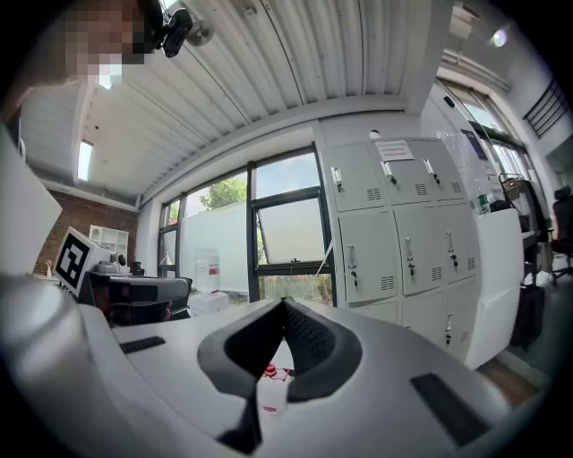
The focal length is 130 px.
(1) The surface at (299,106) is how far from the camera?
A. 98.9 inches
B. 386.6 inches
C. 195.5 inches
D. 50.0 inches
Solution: D
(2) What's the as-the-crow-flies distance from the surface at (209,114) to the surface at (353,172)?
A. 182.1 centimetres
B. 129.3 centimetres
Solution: A
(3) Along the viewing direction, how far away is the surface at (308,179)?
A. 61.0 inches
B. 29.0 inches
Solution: A
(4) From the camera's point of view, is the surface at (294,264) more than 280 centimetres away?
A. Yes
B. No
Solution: B
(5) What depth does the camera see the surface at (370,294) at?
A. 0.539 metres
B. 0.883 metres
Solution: A
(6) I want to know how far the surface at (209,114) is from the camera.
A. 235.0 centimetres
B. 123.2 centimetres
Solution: B
